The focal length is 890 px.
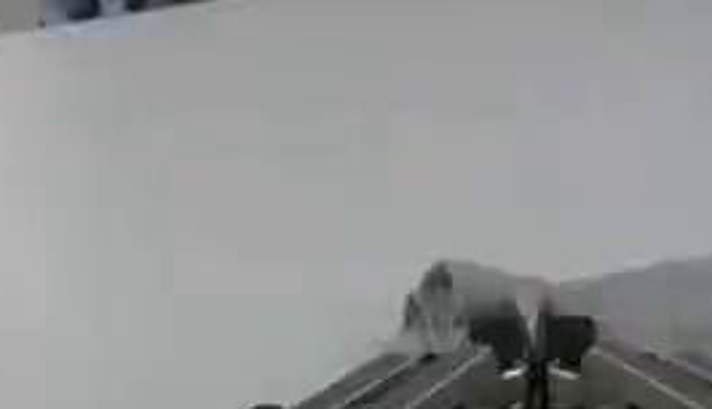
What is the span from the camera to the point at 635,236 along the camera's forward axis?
0.284 m

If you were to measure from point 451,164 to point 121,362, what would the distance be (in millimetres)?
138

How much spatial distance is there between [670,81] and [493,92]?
0.079 metres

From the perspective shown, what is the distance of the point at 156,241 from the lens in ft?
1.075

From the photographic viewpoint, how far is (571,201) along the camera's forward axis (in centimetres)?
30.8

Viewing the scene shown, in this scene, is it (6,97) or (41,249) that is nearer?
(41,249)

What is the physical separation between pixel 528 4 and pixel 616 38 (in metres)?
0.069

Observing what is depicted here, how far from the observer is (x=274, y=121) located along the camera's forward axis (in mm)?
397

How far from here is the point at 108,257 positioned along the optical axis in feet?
1.064

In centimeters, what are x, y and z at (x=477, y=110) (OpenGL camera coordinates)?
(5.3, 4.0, -37.5)

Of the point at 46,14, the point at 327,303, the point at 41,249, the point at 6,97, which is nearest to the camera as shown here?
the point at 327,303

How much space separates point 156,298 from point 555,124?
0.168m

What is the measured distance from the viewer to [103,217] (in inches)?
13.70

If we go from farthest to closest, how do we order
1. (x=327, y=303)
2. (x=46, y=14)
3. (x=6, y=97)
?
(x=46, y=14)
(x=6, y=97)
(x=327, y=303)

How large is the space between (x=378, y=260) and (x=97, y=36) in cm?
29.5

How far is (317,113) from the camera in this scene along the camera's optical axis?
396 millimetres

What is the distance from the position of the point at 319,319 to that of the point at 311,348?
0.012 meters

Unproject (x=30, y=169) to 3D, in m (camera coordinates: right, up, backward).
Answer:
(-0.134, 0.016, -0.391)

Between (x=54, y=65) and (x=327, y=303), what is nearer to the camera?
(x=327, y=303)

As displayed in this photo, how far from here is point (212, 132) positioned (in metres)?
0.395

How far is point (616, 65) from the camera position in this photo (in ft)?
1.292

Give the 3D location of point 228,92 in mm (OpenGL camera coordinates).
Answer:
(-59, 54, -429)
